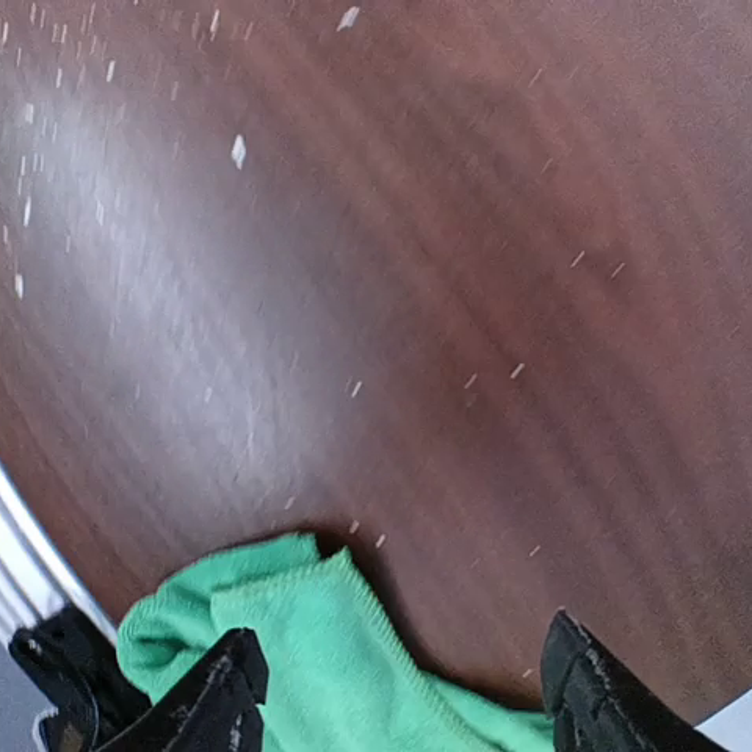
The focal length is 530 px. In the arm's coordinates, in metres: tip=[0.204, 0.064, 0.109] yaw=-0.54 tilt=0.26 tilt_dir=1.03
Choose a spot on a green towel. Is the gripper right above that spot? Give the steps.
Green towel: pixel (347, 688)
Going straight down, the gripper lands at: (404, 474)
Gap right in the picture ≈ -0.025 m
Gap up in the picture ≈ -0.085 m
Picture right, in the arm's axes = (cos(yaw), sin(yaw)) = (cos(-0.54), sin(-0.54)) = (0.858, -0.514)
Picture up, in the arm's axes = (-sin(yaw), cos(yaw)) = (0.514, 0.858)
Move = gap right × picture right + gap up × picture up = -0.025 × (0.858, -0.514) + (-0.085) × (0.514, 0.858) = (-0.065, -0.060) m
Target = tip + move = (0.204, 0.064) + (-0.065, -0.060) = (0.139, 0.004) m
Distance to move = √((-0.065)² + (-0.060)²) = 0.088 m
Lined up (within 0.02 m)? 0.088 ≥ 0.02, so no
